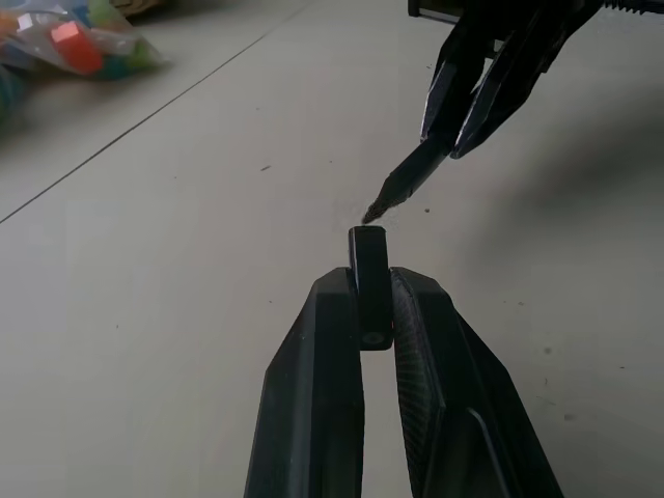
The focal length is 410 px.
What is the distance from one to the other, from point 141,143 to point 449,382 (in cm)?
23.3

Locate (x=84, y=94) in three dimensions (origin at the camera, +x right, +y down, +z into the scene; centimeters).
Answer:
(-18.0, -11.3, 29.3)

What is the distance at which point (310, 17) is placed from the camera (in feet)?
1.35

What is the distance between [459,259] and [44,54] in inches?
11.87

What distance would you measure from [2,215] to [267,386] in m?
0.20

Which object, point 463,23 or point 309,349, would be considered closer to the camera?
point 309,349

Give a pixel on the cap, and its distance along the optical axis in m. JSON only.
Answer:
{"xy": [370, 273], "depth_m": 0.096}

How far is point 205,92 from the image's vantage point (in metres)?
0.28

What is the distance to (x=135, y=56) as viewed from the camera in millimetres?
311

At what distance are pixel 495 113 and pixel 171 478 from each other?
0.521ft

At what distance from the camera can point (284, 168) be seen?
0.680 feet

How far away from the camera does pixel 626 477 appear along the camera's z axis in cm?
9.7

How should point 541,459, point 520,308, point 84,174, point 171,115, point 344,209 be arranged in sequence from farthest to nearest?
point 171,115 > point 84,174 > point 344,209 > point 520,308 > point 541,459

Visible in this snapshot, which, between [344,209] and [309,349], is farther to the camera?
[344,209]

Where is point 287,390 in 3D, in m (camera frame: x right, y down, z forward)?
(-0.007, 0.022, 0.063)

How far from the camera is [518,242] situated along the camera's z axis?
0.16 metres

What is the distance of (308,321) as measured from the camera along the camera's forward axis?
73 millimetres

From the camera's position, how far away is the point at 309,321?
7.3 centimetres
